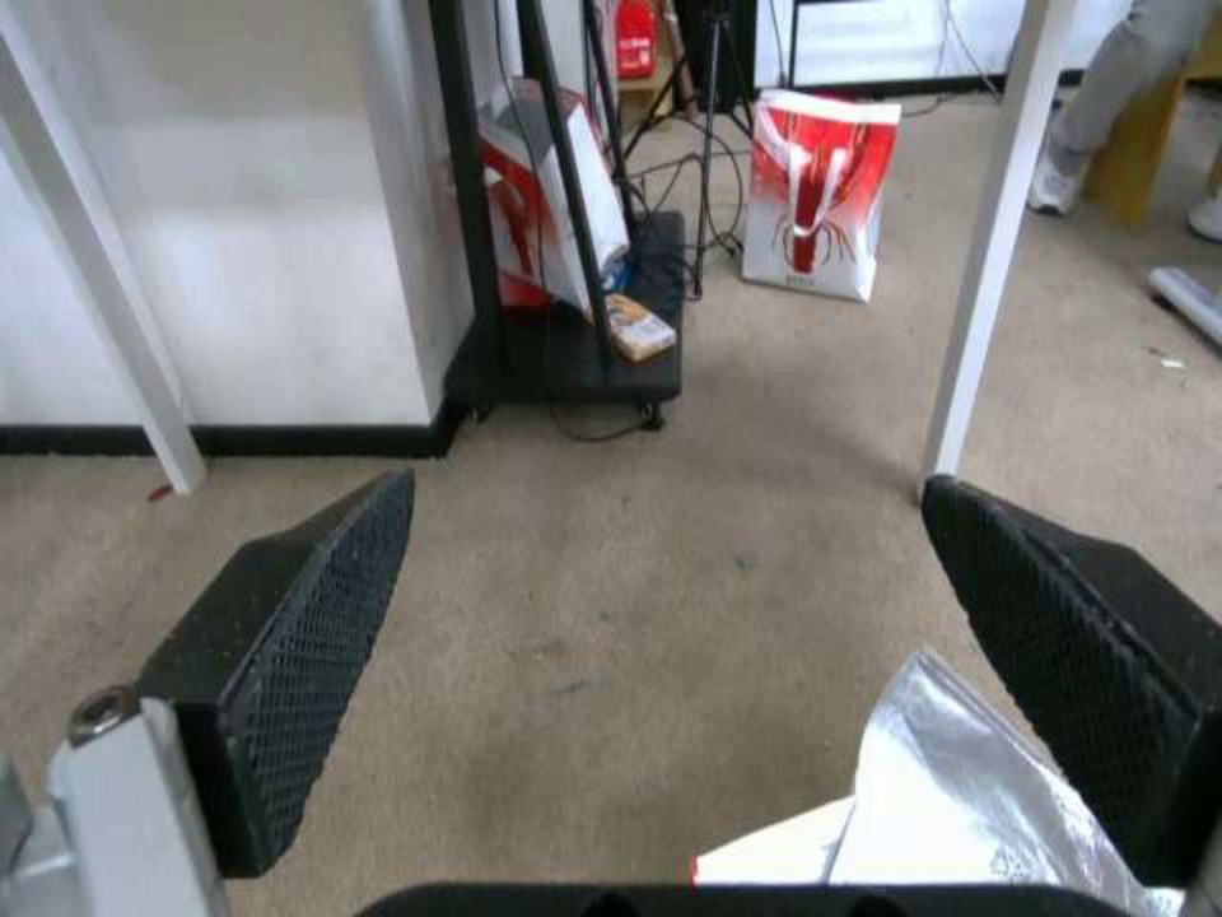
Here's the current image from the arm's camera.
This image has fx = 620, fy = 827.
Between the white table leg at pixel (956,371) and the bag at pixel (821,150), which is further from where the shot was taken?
the bag
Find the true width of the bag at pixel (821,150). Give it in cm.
roughly 27.1 cm
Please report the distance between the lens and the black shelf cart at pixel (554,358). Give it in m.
roughly 1.126 m
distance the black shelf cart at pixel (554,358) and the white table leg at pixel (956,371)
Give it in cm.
roughly 64.4 cm
